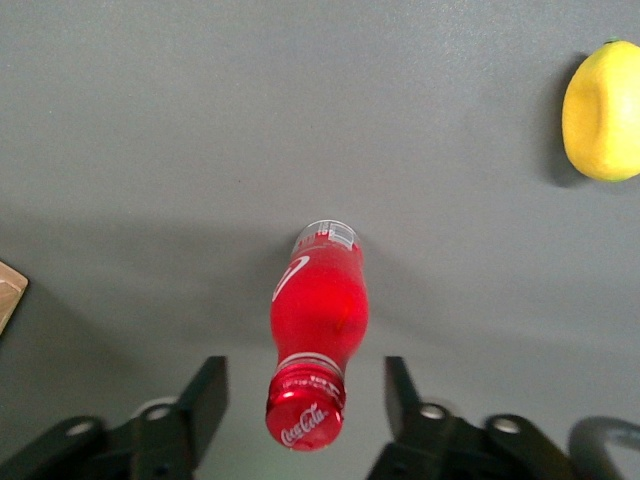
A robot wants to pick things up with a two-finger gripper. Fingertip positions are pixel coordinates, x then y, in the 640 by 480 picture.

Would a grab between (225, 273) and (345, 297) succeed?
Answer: No

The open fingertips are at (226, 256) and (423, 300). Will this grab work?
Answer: No

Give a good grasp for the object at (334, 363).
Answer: [[250, 341], [374, 352]]

